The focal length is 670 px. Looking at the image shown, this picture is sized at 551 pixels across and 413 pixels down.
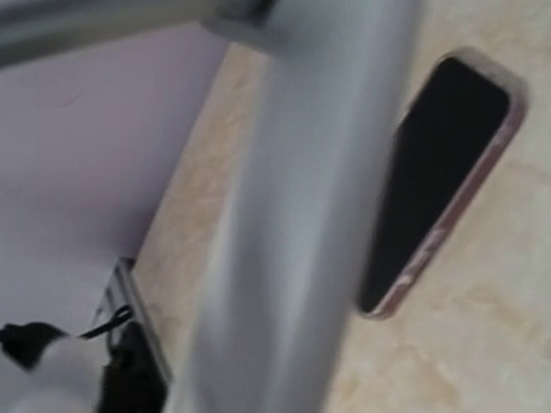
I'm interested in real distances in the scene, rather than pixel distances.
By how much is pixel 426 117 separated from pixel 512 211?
84 mm

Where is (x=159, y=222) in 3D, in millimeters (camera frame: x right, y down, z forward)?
(-123, 18, 706)

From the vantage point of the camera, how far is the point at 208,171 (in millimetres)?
639

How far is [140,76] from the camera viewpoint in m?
0.700

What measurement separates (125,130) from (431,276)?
1.506 ft

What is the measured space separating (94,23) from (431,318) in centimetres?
29.4

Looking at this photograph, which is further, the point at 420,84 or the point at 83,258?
the point at 83,258

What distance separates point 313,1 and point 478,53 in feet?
1.014

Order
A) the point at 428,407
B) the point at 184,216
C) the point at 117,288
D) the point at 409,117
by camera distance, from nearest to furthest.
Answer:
1. the point at 428,407
2. the point at 409,117
3. the point at 184,216
4. the point at 117,288

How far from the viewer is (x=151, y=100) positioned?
71.6 centimetres

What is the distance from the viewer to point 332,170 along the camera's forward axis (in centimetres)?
7.3

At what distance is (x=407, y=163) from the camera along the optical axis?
1.254 ft

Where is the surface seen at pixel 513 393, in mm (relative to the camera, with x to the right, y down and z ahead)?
(107, 84, 289)

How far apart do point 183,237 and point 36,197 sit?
198mm

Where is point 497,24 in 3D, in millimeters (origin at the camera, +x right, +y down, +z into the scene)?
(125, -102, 361)

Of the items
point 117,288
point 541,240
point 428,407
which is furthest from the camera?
point 117,288

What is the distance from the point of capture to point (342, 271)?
0.236 ft

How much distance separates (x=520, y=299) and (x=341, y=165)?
0.258m

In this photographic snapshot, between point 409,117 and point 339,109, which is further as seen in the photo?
point 409,117

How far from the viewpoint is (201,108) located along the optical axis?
0.739 meters

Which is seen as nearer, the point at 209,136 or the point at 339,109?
the point at 339,109

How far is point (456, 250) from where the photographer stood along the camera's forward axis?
344 millimetres

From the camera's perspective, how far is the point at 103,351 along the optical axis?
740mm
